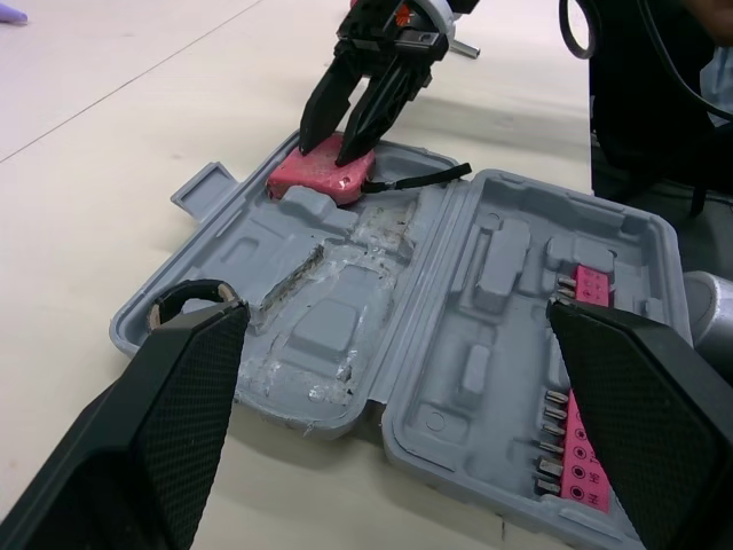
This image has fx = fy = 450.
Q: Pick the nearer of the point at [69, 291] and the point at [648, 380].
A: The point at [648, 380].
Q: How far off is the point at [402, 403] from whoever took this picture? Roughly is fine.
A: 18 centimetres.
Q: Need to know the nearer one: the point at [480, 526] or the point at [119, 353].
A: The point at [480, 526].
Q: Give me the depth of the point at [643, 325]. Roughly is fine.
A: 7 centimetres.
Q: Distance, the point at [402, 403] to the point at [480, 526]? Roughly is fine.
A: 5 centimetres.
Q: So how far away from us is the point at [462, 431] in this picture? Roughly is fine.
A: 19 centimetres.
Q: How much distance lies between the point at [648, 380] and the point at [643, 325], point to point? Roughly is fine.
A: 1 centimetre.
